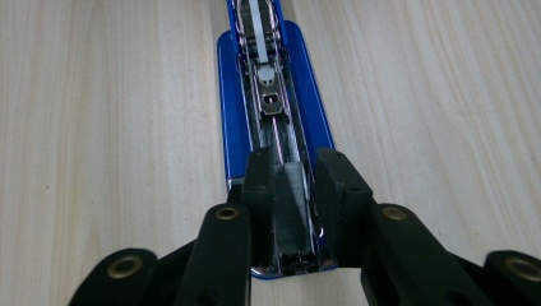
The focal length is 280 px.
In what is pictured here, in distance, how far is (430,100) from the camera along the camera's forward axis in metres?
0.152

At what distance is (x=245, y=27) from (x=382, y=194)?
10.7 centimetres

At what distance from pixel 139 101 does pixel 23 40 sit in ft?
0.298

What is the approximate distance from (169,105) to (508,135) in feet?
0.607

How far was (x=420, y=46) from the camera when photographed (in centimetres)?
15.9

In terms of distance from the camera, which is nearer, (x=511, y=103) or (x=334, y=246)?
(x=334, y=246)

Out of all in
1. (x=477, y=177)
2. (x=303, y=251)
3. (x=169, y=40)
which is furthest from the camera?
(x=169, y=40)

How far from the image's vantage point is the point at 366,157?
5.77 inches

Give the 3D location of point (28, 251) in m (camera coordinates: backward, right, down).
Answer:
(-0.145, -0.127, 0.052)

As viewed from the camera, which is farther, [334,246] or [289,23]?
[289,23]

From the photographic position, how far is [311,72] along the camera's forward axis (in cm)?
15.0

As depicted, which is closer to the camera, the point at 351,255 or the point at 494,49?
the point at 351,255

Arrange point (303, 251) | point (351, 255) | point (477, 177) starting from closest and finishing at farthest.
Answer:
1. point (351, 255)
2. point (303, 251)
3. point (477, 177)

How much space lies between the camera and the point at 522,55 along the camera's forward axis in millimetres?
154

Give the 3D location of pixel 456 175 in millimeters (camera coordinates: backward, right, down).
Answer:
(-142, 96, 12)

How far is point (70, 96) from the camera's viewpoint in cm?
16.4

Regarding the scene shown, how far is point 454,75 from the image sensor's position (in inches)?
6.06

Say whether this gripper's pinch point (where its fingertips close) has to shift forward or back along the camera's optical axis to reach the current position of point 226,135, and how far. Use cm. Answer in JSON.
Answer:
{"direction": "forward", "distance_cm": 3.0}

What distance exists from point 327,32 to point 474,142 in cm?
10.0

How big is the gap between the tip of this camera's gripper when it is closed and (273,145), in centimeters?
1.2

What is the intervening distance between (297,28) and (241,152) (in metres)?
0.077

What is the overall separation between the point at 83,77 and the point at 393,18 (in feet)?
0.619

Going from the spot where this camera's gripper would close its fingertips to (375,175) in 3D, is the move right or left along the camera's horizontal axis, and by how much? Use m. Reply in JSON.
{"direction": "right", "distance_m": 0.046}

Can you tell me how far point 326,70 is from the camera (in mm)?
158

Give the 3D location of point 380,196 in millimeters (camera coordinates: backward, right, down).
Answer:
(-142, 57, 23)

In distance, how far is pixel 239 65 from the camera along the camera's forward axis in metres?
0.140

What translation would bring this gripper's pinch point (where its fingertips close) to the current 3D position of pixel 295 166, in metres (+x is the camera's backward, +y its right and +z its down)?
(0.011, 0.000, -0.002)
